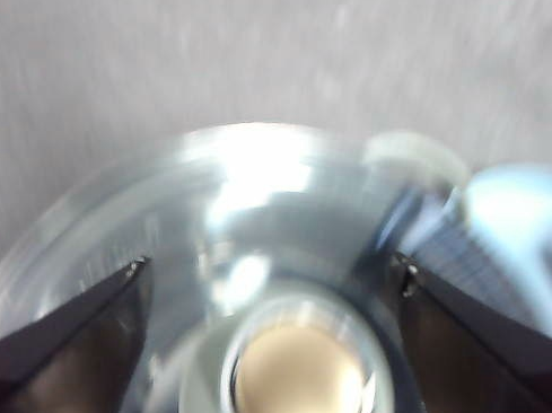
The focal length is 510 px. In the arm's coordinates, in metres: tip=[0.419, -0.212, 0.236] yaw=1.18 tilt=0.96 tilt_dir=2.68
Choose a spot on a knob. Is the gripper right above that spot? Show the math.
Knob: pixel (300, 377)
Where the gripper would land: (261, 319)
Offset right in the picture ≈ 0.013 m
Offset up in the picture ≈ -0.018 m
Picture right, in the arm's axes = (cos(yaw), sin(yaw)) = (cos(1.18), sin(1.18)) = (0.381, 0.925)
Picture up, in the arm's axes = (-sin(yaw), cos(yaw)) = (-0.925, 0.381)
Move = offset right * picture right + offset up * picture up = 0.013 * (0.381, 0.925) + (-0.018) * (-0.925, 0.381) = (0.022, 0.005) m
Goal = tip + move = (0.419, -0.212) + (0.022, 0.005) = (0.441, -0.207) m
Distance to move = sqrt(0.022^2 + 0.005^2) = 0.023 m
Lined up (within 0.02 m)? 0.023 >= 0.02, so no
